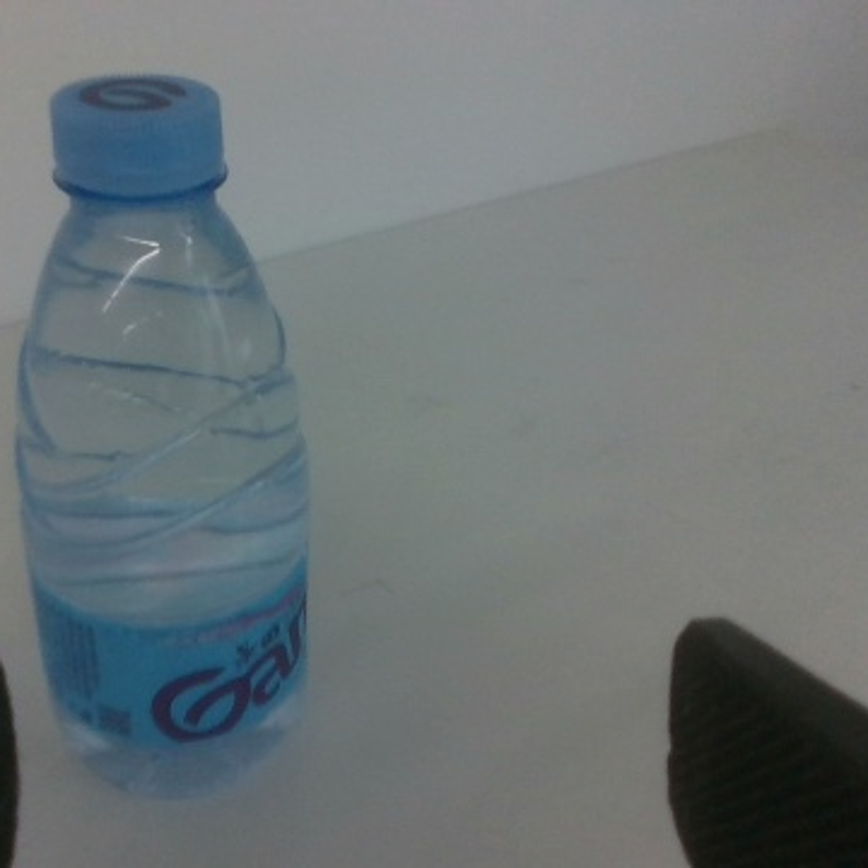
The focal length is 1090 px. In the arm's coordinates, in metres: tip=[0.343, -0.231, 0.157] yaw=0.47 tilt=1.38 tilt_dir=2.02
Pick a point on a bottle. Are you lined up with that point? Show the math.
Bottle: at (160, 435)
Spot straight below the gripper: below the picture
Offset right in the picture ≈ -0.033 m
Offset up in the picture ≈ 0.101 m
Picture right, in the arm's axes = (cos(yaw), sin(yaw)) = (cos(0.47), sin(0.47)) = (0.892, 0.453)
Picture up, in the arm's axes = (-sin(yaw), cos(yaw)) = (-0.453, 0.892)
Move = offset right * picture right + offset up * picture up = -0.033 * (0.892, 0.453) + 0.101 * (-0.453, 0.892) = (-0.075, 0.075) m
Target = tip + move = (0.343, -0.231) + (-0.075, 0.075) = (0.268, -0.156) m
Distance to move = sqrt((-0.075)^2 + 0.075^2) = 0.106 m
Lined up (within 0.02 m)? 0.106 >= 0.02, so no
